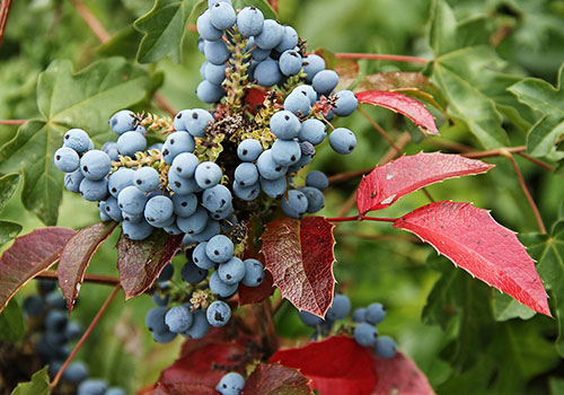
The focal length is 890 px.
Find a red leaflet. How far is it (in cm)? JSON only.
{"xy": [479, 248], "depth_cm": 25.2}
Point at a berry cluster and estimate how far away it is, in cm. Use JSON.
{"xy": [371, 332], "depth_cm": 30.4}
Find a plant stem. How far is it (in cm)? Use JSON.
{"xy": [85, 336], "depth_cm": 29.7}
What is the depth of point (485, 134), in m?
0.333
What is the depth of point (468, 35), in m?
0.362
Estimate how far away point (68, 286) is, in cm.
26.0
